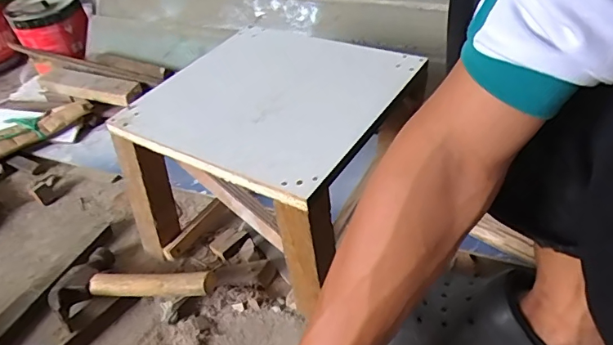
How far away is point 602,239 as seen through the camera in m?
0.37

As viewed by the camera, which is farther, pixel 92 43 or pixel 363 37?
pixel 92 43

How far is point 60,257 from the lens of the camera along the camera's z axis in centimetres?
65.9

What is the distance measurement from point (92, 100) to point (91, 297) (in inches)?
16.95

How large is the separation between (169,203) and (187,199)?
0.14 meters

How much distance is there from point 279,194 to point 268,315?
0.22 m

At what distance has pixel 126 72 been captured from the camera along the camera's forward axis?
3.044ft

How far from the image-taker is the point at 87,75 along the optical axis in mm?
915

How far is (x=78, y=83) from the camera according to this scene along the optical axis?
2.978 ft

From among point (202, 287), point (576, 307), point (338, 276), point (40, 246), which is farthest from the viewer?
point (40, 246)

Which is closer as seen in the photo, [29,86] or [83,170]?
[83,170]

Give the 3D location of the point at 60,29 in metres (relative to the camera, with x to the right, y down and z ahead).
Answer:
(-0.488, -0.285, 0.934)

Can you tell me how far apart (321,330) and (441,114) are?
179mm

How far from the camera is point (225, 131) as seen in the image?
20.46 inches

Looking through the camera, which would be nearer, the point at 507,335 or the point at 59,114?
the point at 507,335

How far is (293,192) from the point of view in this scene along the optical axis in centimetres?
43.0

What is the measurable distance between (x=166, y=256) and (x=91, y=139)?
34.1cm

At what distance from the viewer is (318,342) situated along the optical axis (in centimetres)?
35.0

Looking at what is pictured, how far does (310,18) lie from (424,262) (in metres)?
0.65

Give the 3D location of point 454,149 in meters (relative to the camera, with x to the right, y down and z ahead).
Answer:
(0.093, -0.015, 0.297)

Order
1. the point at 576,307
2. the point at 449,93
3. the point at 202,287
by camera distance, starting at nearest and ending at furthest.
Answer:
1. the point at 449,93
2. the point at 576,307
3. the point at 202,287

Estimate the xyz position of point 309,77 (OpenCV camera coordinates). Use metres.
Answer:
(0.004, -0.118, 0.583)

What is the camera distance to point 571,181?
359mm
